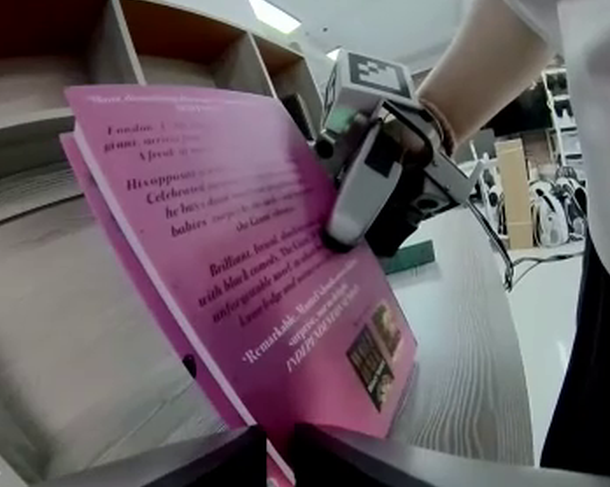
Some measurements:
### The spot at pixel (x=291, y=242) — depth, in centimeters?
14.1 centimetres

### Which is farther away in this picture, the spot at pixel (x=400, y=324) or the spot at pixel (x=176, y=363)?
the spot at pixel (x=176, y=363)

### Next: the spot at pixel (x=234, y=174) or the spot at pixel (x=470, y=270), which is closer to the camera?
the spot at pixel (x=234, y=174)

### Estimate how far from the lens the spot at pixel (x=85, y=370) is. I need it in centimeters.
25.9 centimetres

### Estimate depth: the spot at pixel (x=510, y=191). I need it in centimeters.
259.4 centimetres

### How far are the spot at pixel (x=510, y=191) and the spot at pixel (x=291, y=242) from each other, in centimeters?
338.7 centimetres

